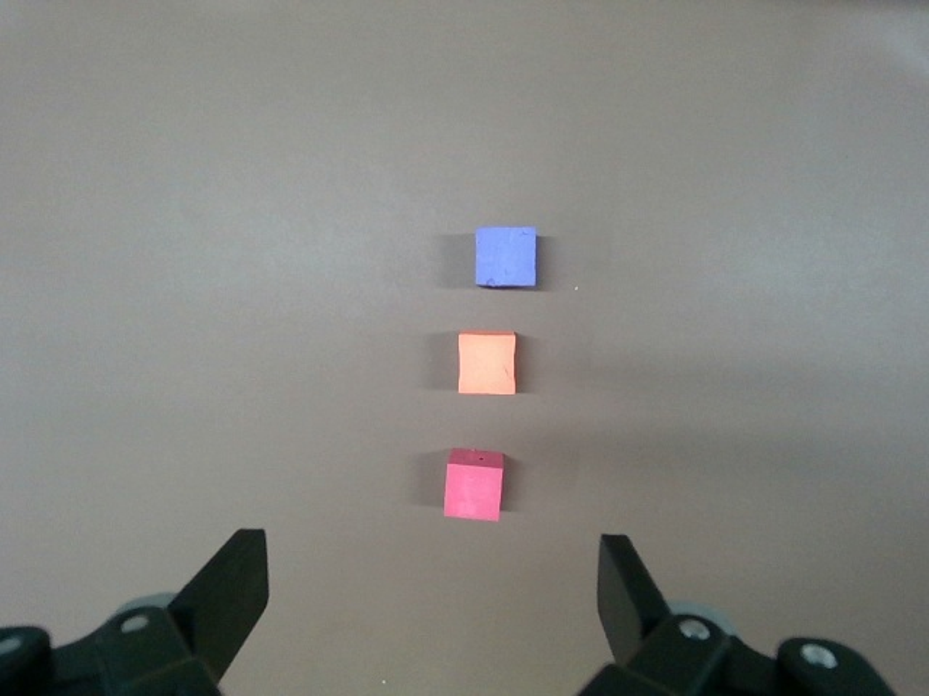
Taking the top-left corner as the origin, which would have the minimum y pixel coordinate, the purple-blue cube @ <504, 264> or the pinkish-red cube @ <475, 470>? The purple-blue cube.
Turn the image a quarter turn counterclockwise. Which of the purple-blue cube @ <504, 264> or the pinkish-red cube @ <475, 470> would then be further right? The pinkish-red cube.
